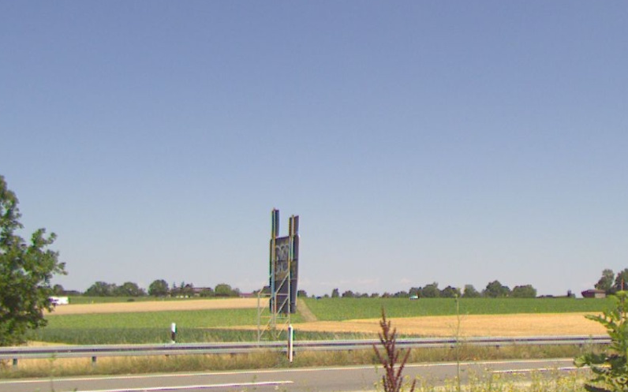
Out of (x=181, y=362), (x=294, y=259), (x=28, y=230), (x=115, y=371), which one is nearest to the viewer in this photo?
(x=115, y=371)

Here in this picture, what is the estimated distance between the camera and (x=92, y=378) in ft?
56.3

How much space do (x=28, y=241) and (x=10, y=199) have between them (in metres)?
1.31

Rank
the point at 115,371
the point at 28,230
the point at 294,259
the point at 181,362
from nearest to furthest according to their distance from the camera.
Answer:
the point at 115,371, the point at 181,362, the point at 28,230, the point at 294,259

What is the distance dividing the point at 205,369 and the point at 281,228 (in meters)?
8.09

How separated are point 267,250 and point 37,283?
25.0 ft

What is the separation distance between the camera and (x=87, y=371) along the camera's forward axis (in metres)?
19.2

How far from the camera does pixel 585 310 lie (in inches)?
114

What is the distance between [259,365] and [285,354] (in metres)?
2.87

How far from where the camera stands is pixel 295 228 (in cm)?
2595

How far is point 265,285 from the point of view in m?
27.4

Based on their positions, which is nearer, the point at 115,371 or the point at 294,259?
the point at 115,371

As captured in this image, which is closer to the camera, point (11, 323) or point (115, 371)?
point (115, 371)

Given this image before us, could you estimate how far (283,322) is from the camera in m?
25.7

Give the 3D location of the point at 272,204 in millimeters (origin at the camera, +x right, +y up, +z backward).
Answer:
(-1420, -344, -27419)

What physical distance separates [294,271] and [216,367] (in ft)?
20.6

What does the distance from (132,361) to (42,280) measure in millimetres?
4058

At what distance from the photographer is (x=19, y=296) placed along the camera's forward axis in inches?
902

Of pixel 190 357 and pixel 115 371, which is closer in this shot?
pixel 115 371

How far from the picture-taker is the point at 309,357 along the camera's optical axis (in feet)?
78.2

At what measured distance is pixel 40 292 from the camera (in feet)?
83.2

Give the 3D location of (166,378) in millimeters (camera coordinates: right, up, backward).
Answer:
(-3176, -3806, -16782)

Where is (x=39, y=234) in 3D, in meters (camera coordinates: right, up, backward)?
(-8.39, -1.21, -24.66)
